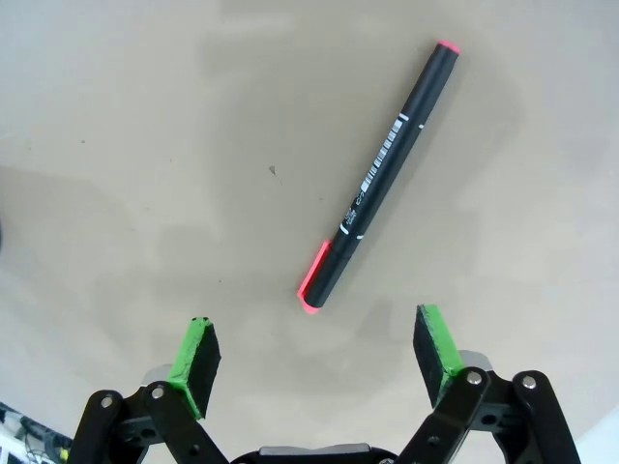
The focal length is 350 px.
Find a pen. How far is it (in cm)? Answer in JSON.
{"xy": [336, 251], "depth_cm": 15.0}
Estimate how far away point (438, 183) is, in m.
0.14
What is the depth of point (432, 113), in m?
0.12
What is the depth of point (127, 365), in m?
0.21
